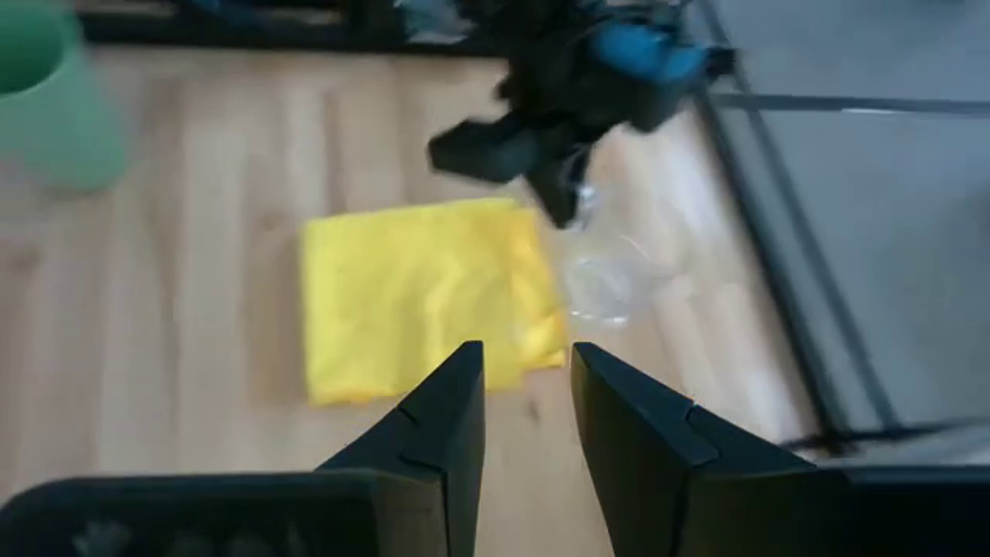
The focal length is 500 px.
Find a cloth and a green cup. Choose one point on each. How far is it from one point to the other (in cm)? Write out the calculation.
Cloth: pixel (427, 277), depth ≈ 42.1 cm
Green cup: pixel (64, 136), depth ≈ 33.1 cm
Gap in the image plane ≈ 25.0 cm
Depth gap = 42.1 − 33.1 = 9.0 cm
Total distance = √(gap in the image plane² + depth gap²) = √(25.0² + 9.0²) = 26.6 cm
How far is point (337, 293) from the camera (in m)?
0.399
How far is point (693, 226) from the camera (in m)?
0.526
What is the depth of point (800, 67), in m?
2.095
